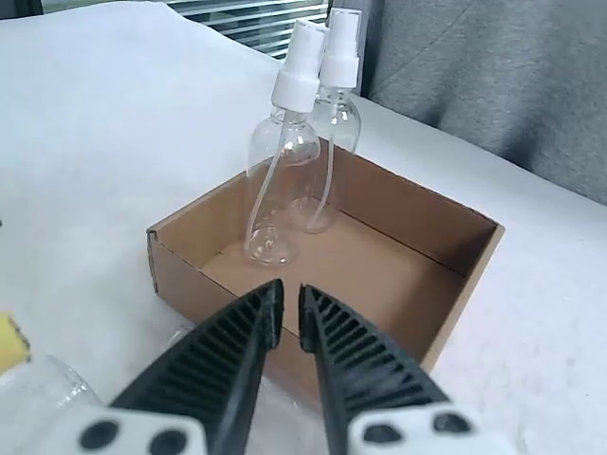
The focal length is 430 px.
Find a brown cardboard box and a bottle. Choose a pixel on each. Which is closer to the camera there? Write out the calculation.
Brown cardboard box: pixel (403, 256), depth ≈ 31.5 cm
Bottle: pixel (285, 144), depth ≈ 24.4 cm
Compare the depths: 24.4 < 31.5
Closer to the camera: bottle
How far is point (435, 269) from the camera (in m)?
0.31
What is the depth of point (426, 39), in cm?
45.8
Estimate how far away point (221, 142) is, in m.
0.41
